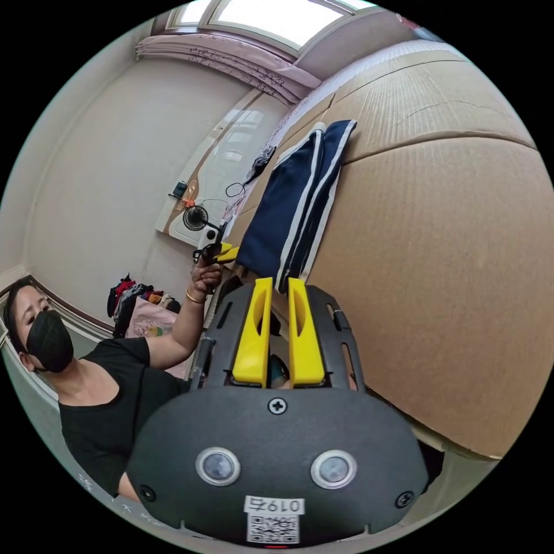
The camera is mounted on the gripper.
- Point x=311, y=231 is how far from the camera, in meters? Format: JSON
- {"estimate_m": 0.302}
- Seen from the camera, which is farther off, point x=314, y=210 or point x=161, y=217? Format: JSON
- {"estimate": "point x=161, y=217"}
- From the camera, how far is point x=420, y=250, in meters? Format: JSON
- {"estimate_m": 0.143}
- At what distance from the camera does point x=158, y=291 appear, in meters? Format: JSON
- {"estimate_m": 1.937}
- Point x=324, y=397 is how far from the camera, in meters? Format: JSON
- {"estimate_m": 0.048}
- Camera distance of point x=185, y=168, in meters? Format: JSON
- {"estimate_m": 1.692}
